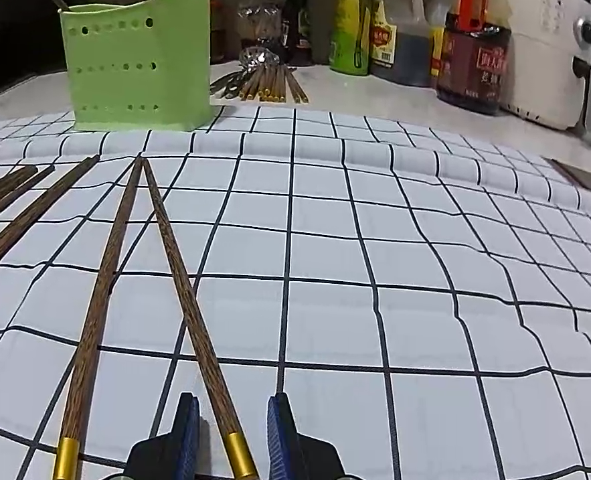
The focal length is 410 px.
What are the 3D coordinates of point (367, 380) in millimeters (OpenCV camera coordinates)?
(27, 50, 142)

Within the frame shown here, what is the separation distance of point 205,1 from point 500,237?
1.040 ft

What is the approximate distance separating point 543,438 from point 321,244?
0.465 ft

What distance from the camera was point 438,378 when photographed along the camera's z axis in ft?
0.476

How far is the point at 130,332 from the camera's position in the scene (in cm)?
15.0

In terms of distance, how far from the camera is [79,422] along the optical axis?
109 mm

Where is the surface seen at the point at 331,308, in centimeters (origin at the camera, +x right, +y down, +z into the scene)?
(1.5, 2.8, 17.2)

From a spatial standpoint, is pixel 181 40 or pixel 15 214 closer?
pixel 15 214

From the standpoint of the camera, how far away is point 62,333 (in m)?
0.144

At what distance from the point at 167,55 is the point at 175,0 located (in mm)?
52

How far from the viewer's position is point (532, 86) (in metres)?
0.616

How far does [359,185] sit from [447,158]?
9.9 centimetres

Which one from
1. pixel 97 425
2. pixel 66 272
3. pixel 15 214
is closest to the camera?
pixel 97 425

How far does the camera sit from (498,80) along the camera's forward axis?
1.913 ft

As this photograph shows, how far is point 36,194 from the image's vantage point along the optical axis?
25.1cm

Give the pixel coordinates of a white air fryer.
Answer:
[547, 48]

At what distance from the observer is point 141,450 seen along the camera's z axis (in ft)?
0.259

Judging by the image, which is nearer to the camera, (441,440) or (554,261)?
(441,440)
